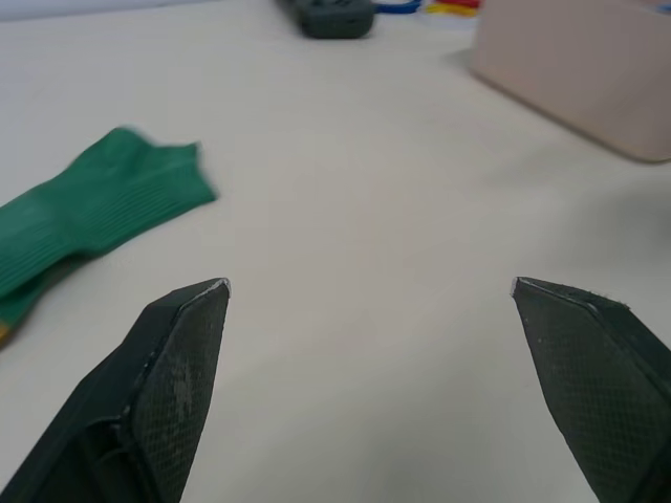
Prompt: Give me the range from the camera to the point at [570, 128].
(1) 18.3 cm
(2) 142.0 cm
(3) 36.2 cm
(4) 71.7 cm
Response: 3

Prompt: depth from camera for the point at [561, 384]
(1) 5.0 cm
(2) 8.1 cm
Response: 2

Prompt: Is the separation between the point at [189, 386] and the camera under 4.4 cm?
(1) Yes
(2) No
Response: 2

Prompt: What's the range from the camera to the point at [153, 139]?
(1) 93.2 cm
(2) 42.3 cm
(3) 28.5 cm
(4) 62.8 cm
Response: 3

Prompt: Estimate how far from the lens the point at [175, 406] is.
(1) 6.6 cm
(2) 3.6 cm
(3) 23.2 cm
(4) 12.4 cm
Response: 1

